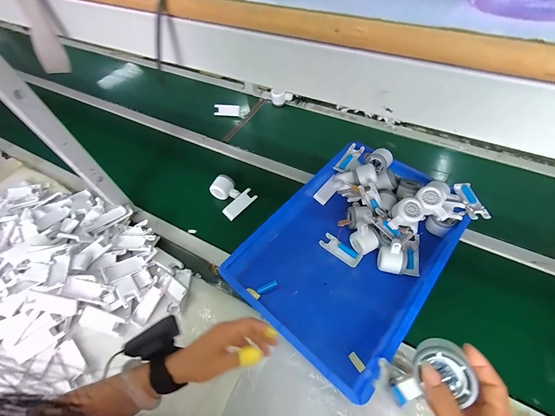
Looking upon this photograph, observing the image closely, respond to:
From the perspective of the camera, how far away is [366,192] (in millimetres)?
650

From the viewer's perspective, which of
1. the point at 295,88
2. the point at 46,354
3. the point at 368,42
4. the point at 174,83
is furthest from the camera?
the point at 174,83

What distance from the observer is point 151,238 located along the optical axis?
0.639 meters

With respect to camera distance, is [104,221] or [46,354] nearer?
[46,354]

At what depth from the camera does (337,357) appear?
0.522m

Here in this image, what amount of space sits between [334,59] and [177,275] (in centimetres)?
59.1

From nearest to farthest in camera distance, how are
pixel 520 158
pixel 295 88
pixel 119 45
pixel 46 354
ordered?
pixel 295 88 → pixel 119 45 → pixel 46 354 → pixel 520 158

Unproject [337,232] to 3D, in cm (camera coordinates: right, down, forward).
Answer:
(15.6, 6.4, 66.1)

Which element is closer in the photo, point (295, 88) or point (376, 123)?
point (295, 88)

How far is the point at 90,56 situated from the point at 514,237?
1.949 m

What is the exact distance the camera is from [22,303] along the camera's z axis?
0.568m

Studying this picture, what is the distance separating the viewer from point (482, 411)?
266 mm

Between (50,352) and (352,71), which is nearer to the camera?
(352,71)

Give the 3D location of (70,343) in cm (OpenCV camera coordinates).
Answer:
(-44.5, 29.1, 54.7)

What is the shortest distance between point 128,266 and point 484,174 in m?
1.043

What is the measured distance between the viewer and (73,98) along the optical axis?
1076 millimetres

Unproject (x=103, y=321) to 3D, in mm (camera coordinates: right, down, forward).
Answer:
(-383, 250, 560)

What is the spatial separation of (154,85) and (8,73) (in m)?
1.083

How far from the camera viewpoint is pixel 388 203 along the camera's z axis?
650 mm

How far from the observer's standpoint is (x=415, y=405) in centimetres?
44.2

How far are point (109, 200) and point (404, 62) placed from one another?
2.459ft

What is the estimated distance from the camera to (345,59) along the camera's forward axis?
169 mm

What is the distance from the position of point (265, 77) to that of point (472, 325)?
76.6cm
